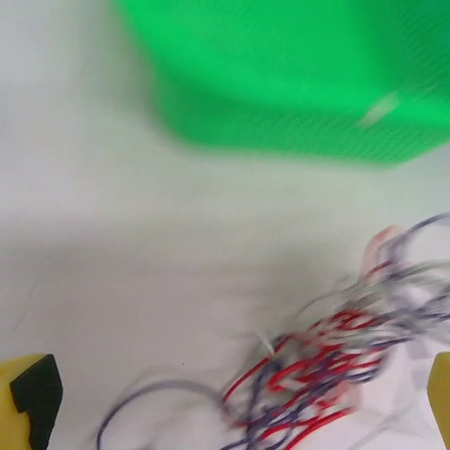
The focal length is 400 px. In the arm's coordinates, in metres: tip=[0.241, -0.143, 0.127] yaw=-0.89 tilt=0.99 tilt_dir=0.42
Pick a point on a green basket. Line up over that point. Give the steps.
Green basket: at (379, 72)
Where the gripper would land: (159, 404)
Offset right in the picture ≈ 0.162 m
Offset up in the picture ≈ 0.262 m
Picture right, in the arm's axes = (cos(yaw), sin(yaw)) = (cos(-0.89), sin(-0.89)) = (0.629, -0.777)
Picture up, in the arm's axes = (-sin(yaw), cos(yaw)) = (0.777, 0.629)
Move = offset right × picture right + offset up × picture up = 0.162 × (0.629, -0.777) + 0.262 × (0.777, 0.629) = (0.305, 0.039) m
Goal = tip + move = (0.241, -0.143) + (0.305, 0.039) = (0.546, -0.104) m
Distance to move = √(0.305² + 0.039²) = 0.307 m
Lined up already (within 0.02 m)? 0.307 ≥ 0.02, so no
